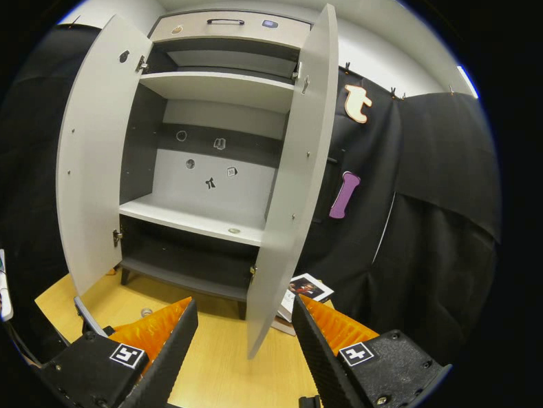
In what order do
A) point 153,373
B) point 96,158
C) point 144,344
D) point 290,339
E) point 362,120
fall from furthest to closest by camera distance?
point 362,120 → point 290,339 → point 96,158 → point 144,344 → point 153,373

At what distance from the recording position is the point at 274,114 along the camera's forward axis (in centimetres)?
68.3

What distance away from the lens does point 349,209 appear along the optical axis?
1.159 m

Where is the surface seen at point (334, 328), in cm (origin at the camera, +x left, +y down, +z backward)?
(-4.0, 7.8, -9.5)

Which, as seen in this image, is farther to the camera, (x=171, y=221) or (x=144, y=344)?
(x=171, y=221)

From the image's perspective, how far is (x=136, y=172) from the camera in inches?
22.92

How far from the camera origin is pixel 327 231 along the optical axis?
46.65 inches

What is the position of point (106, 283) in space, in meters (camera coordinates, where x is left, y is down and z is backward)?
(0.597, 0.314, -0.522)

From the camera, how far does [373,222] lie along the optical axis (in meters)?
1.178

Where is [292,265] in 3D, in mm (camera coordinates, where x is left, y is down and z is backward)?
(-31, 97, -283)

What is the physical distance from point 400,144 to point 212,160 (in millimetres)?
1147

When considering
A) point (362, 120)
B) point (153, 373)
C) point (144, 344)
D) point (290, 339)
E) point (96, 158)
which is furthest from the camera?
point (362, 120)

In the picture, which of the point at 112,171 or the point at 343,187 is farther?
the point at 343,187

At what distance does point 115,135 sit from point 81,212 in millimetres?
257

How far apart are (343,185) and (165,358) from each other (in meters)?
1.175

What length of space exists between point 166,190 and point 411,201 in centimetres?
126.9

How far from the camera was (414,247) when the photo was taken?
922 mm

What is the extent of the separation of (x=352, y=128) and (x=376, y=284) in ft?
3.561

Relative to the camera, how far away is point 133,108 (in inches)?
17.77

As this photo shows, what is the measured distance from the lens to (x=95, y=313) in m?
0.372

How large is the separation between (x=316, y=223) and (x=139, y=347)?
3.786 feet

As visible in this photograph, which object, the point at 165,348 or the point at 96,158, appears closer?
the point at 165,348

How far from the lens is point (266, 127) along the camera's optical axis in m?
0.696
